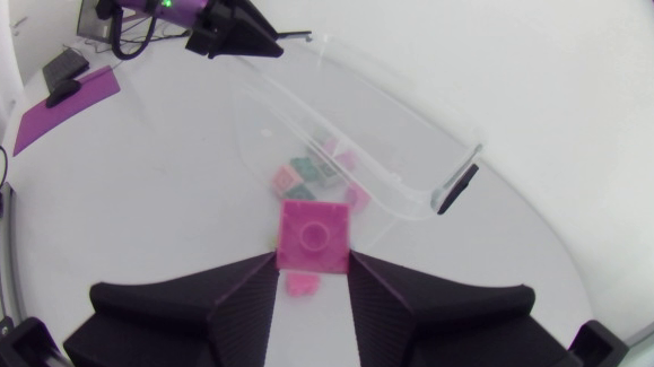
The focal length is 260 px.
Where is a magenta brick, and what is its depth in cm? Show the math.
Location: (312, 235)
Opposite edges: (311, 272), (317, 201)
Size in pixels = √((317 − 311)² + (272 − 201)²) = 71 px
True size ≈ 3.0 cm
Distance from the camera = focal length × true size / size in pixels = 260 × 3.0 / 71 = 11.0 cm
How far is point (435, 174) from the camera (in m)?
0.425
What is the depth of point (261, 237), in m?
0.305
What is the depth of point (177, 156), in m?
0.361
